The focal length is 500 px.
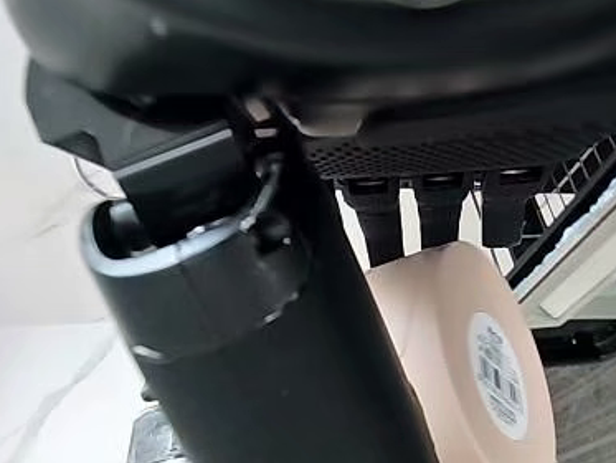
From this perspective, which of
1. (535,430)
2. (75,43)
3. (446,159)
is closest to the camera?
(75,43)

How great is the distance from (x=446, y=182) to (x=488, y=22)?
7.3 cm

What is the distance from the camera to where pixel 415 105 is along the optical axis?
6.2cm

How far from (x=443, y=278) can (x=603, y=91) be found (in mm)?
78

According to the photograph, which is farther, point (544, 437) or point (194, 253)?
point (544, 437)

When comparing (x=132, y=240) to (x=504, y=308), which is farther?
(x=504, y=308)

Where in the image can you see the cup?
(474, 376)

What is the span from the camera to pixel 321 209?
0.253 feet

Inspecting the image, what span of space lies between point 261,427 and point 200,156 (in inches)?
1.61

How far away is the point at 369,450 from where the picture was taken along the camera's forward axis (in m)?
0.079

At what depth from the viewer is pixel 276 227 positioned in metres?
0.071

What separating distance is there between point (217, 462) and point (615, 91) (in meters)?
0.077

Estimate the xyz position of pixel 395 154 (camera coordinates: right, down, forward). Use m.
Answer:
(0.015, -0.013, 0.087)

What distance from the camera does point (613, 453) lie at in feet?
3.011

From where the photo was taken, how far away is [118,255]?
0.245 ft

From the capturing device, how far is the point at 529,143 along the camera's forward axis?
78 mm

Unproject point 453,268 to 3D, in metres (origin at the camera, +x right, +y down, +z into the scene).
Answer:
(0.041, 0.010, 0.137)

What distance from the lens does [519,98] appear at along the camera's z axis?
62 mm
